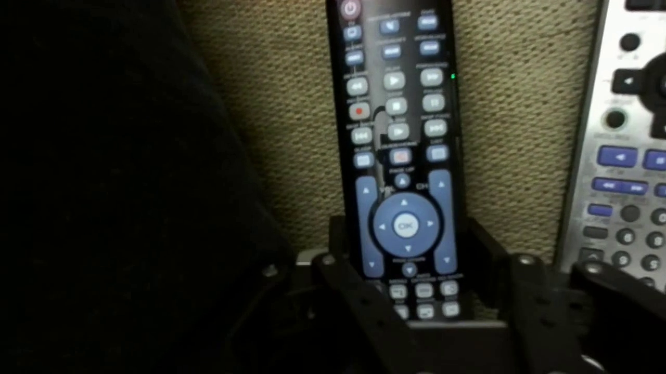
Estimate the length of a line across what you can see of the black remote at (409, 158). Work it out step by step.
Physical size ≈ 4.5 cm
Endpoints: (341, 163), (461, 155)
Size in pixels = sqrt((461 - 341)^2 + (163 - 155)^2) = 120 px
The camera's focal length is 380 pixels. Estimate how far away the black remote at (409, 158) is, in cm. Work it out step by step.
Depth = focal length * physical size / size in pixels = 380 * 4.5 / 120 = 14.2 cm
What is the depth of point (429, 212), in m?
0.143
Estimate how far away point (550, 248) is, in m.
0.161
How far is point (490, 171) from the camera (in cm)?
16.4
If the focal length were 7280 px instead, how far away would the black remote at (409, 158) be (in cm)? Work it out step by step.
Depth = focal length * physical size / size in pixels = 7280 * 4.5 / 120 = 273.0 cm
